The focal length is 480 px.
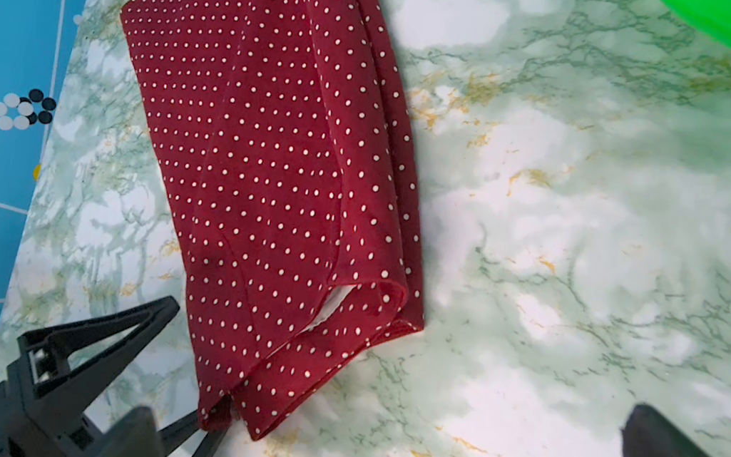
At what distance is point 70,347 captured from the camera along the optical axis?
0.976 ft

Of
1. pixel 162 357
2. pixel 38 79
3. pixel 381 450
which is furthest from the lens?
pixel 38 79

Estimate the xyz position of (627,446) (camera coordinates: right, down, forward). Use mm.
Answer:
(49, 37, 95)

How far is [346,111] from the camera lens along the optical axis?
0.933 feet

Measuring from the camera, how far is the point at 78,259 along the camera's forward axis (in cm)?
50.6

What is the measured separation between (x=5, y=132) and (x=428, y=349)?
2.169 feet

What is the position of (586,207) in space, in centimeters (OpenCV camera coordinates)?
(10.7, -1.1, 23.0)

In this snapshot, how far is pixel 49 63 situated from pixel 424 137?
63.6cm

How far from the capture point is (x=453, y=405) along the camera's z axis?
25.5cm

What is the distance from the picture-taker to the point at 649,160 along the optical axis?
217mm

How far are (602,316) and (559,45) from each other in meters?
0.130

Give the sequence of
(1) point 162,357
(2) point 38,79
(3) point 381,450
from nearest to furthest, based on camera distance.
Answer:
(3) point 381,450 → (1) point 162,357 → (2) point 38,79

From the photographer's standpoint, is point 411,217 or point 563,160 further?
point 411,217

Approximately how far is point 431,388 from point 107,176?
0.406m

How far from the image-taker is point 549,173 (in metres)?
0.241

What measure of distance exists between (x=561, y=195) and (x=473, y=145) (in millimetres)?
54

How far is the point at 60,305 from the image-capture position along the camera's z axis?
0.515m

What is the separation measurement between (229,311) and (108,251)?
0.202 metres

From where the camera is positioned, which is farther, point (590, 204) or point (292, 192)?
point (292, 192)

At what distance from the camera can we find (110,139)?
507 millimetres

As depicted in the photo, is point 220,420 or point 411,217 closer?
point 411,217

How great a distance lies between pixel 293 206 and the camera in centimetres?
32.7

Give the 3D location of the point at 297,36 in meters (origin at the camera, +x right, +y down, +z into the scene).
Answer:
(-0.051, -0.137, 0.348)
